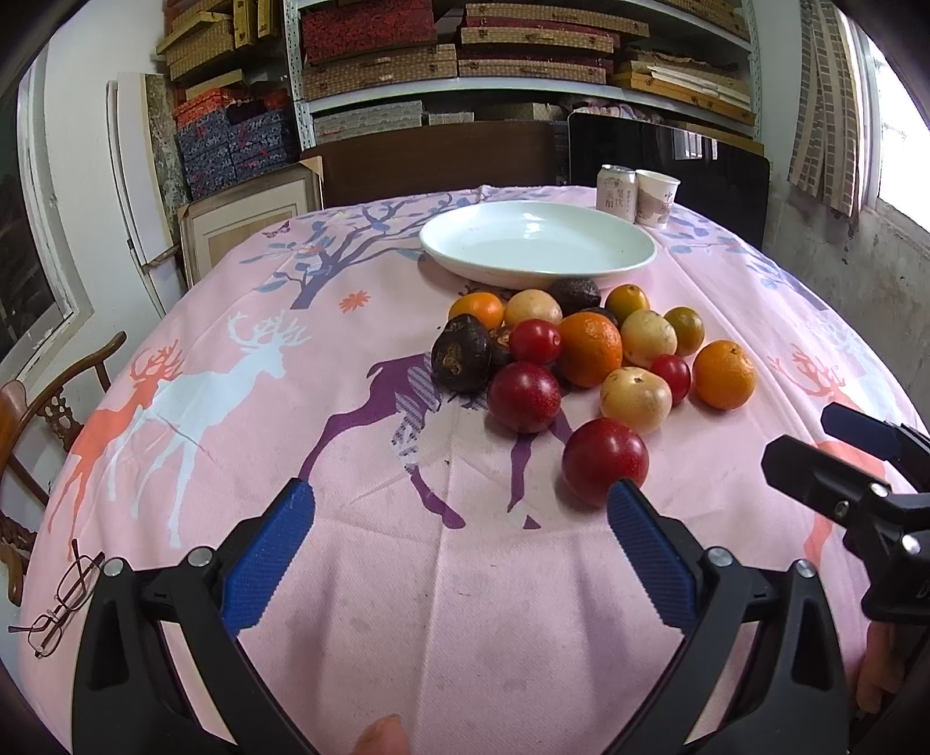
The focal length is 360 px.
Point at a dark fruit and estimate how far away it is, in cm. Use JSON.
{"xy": [524, 396], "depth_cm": 17.7}
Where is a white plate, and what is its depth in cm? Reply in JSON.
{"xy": [508, 245], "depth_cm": 39.7}
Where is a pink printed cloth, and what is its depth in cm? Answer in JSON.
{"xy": [443, 593], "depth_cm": 13.2}
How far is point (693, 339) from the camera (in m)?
0.221
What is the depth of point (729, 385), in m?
0.175
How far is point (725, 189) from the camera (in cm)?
99.3
